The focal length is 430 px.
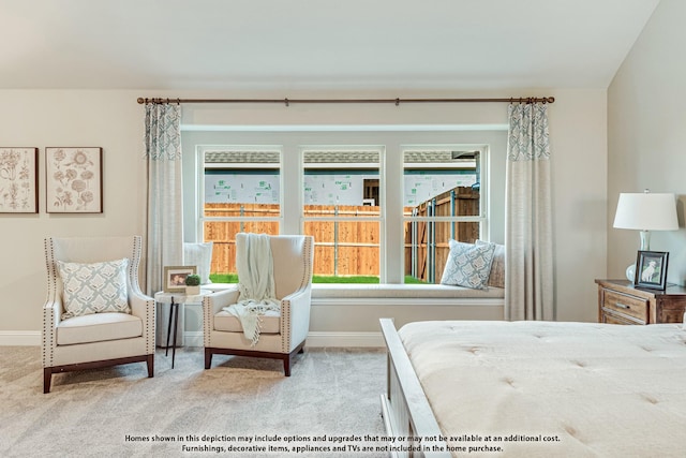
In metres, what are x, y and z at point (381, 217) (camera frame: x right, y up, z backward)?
(0.38, 0.12, -4.24)

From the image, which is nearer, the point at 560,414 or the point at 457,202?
the point at 560,414

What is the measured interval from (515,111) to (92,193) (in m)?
3.85

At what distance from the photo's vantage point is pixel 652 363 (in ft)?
4.75

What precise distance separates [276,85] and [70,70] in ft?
5.79

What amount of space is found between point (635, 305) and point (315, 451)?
2175 millimetres

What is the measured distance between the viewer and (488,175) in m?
4.21

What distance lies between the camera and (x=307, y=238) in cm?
372

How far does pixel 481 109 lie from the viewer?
3.82 meters

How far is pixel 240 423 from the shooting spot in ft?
7.82

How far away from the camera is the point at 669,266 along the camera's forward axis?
3080 millimetres

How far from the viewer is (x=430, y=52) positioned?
11.4ft

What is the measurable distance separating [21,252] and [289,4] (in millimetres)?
3253

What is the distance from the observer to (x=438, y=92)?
384cm

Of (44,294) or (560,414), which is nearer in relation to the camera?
(560,414)

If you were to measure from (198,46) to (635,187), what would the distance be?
146 inches

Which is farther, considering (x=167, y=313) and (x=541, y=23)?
(x=167, y=313)

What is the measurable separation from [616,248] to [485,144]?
1.48 m

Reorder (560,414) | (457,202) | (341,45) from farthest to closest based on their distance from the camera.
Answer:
(457,202), (341,45), (560,414)

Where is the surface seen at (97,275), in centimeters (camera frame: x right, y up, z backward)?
(-185, -35, -320)

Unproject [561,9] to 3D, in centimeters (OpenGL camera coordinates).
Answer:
(161, 162, -314)

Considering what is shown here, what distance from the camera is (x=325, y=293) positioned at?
154 inches

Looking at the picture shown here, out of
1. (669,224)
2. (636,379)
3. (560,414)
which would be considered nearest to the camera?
(560,414)
